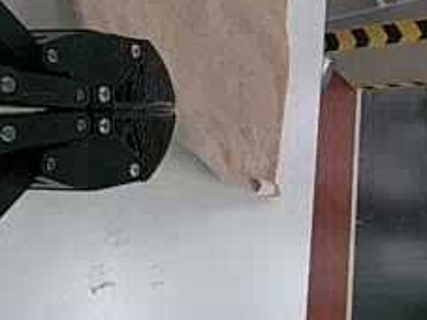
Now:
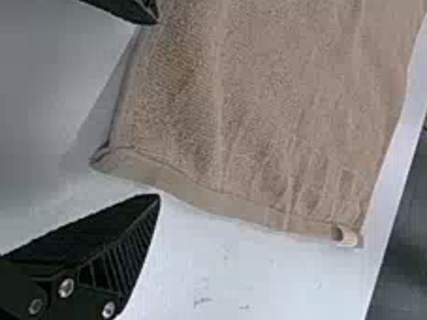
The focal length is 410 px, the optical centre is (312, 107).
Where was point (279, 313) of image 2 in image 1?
[202, 281]
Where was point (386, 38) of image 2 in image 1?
[247, 4]
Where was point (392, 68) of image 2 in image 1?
[263, 31]
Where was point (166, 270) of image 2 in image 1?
[47, 266]
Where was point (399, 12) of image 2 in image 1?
out of view
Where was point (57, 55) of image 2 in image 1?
out of view
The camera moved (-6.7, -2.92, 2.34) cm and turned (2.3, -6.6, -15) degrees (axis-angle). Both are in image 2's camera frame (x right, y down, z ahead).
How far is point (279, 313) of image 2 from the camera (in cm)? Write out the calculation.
Same point in image 1: (202, 281)
Lens distortion: small
With the camera's turn undone = (202, 281) rotated by (-2.3, 6.6, 15) degrees = (207, 267)
Parallax in x = 207 - 279 = -72 px
Pixels from centre = 207 - 312 = -105 px
Depth = (focal length · move right - pixels from centre · move ahead) / parallax = (410 · (-6.7) - (-105) · 2.34) / (-72) = (-2747 - (-245.7)) / (-72) = -2501.3 / (-72) = 34.7 cm
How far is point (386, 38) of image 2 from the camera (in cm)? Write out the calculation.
Same point in image 1: (247, 4)
Lens distortion: small
With the camera's turn undone = (247, 4) rotated by (-2.3, 6.6, 15) degrees = (321, 15)
Parallax in x = 321 - 386 = -65 px
Pixels from centre = 321 - 312 = 9 px
Depth = (focal length · move right - pixels from centre · move ahead) / parallax = (410 · (-6.7) - 9 · 2.34) / (-65) = (-2747 - 21.06) / (-65) = -2768.06 / (-65) = 42.6 cm
